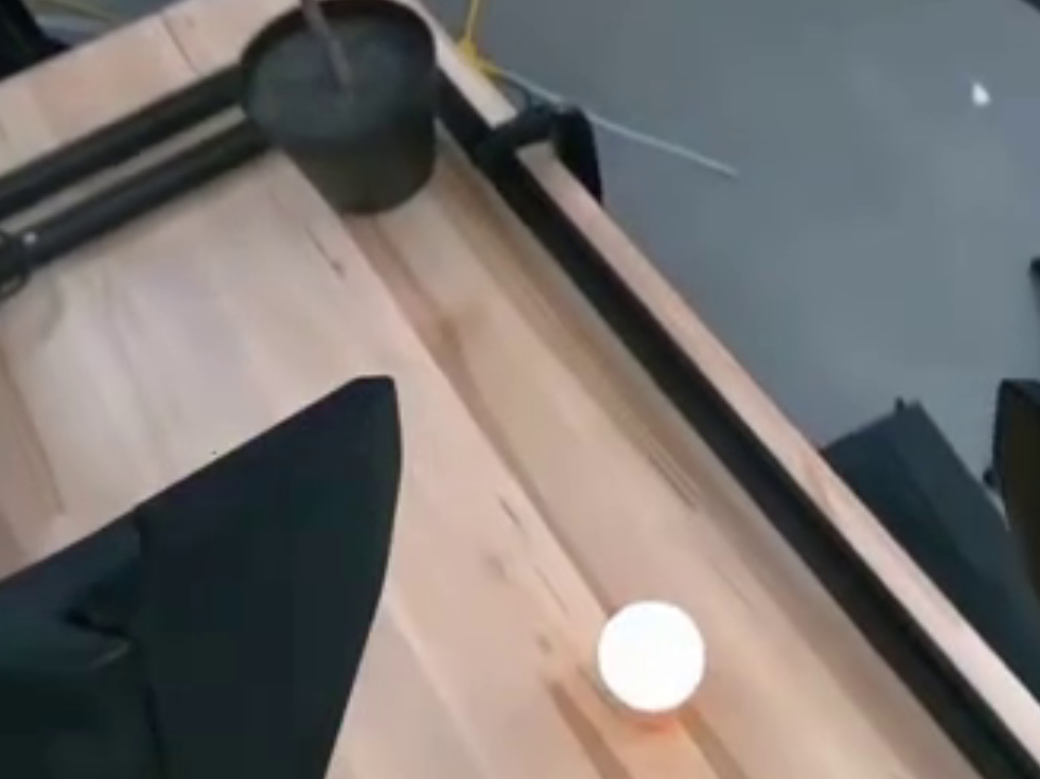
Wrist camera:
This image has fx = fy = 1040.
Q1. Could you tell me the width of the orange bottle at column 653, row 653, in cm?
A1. Something like 4.9 cm.

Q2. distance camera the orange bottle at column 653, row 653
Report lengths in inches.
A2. Somewhere near 17.3 in.

